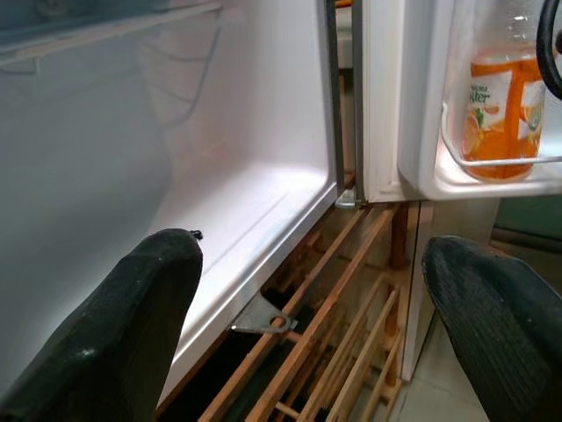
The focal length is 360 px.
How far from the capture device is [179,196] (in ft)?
1.38

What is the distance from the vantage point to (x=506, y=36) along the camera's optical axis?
264mm

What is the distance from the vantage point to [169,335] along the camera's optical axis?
0.254 feet

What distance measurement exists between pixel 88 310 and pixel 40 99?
1.127 ft

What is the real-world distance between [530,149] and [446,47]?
0.369 ft

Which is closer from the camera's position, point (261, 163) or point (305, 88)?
point (305, 88)

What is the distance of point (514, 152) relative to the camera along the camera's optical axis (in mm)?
284

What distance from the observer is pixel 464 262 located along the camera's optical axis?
0.08 metres

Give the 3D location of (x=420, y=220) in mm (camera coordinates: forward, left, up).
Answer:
(528, -199, -13)

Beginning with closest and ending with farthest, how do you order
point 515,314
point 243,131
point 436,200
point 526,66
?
point 515,314 → point 526,66 → point 436,200 → point 243,131

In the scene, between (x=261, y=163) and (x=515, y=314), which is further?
(x=261, y=163)

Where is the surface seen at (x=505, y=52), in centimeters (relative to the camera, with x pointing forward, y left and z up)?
(26.4, -16.4, 11.9)

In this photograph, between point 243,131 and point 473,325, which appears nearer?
point 473,325

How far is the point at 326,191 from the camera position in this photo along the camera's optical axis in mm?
405

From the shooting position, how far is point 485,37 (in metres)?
0.28

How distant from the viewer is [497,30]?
0.882 ft

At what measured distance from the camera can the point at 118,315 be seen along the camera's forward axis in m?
0.06

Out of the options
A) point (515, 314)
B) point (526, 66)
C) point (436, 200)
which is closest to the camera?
point (515, 314)

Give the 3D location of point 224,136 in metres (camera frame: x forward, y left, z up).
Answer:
(0.457, 0.080, 0.096)

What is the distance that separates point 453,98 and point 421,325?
0.58m

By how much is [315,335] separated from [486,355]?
221 mm

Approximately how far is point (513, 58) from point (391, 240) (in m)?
0.33

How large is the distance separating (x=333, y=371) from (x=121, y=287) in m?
0.45
